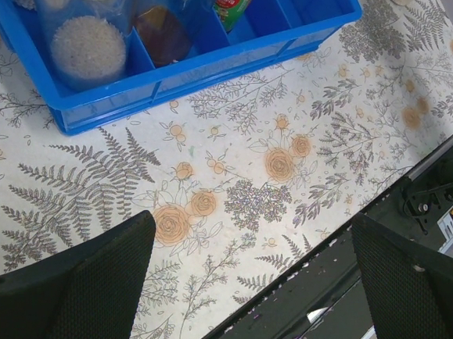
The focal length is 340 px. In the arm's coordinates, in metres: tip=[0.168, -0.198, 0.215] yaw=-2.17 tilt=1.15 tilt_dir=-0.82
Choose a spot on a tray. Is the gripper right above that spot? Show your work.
Tray: pixel (297, 13)
Where the gripper would land: (164, 237)
Error right in the picture ≈ 0.153 m
Error up in the picture ≈ 0.298 m
Picture right, in the arm's axes = (cos(yaw), sin(yaw)) = (cos(-2.17), sin(-2.17)) = (-0.564, -0.826)
Picture up, in the arm's axes = (-sin(yaw), cos(yaw)) = (0.826, -0.564)
Move = error right × picture right + error up × picture up = 0.153 × (-0.564, -0.826) + 0.298 × (0.826, -0.564) = (0.160, -0.294) m
New position = tip + move = (0.168, -0.198) + (0.160, -0.294) = (0.328, -0.492) m
Length of the move = √(0.160² + (-0.294)²) = 0.335 m
Lined up (within 0.02 m)? 0.335 ≥ 0.02, so no
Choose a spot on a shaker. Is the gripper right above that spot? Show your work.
Shaker: pixel (85, 12)
Where the gripper would land: (164, 237)
Error right in the picture ≈ -0.082 m
Error up in the picture ≈ 0.131 m
Picture right, in the arm's axes = (cos(yaw), sin(yaw)) = (cos(-2.17), sin(-2.17)) = (-0.564, -0.826)
Picture up, in the arm's axes = (-sin(yaw), cos(yaw)) = (0.826, -0.564)
Move = error right × picture right + error up × picture up = -0.082 × (-0.564, -0.826) + 0.131 × (0.826, -0.564) = (0.154, -0.006) m
New position = tip + move = (0.168, -0.198) + (0.154, -0.006) = (0.322, -0.204) m
Length of the move = √(0.154² + (-0.006)²) = 0.154 m
Lined up (within 0.02 m)? 0.154 ≥ 0.02, so no
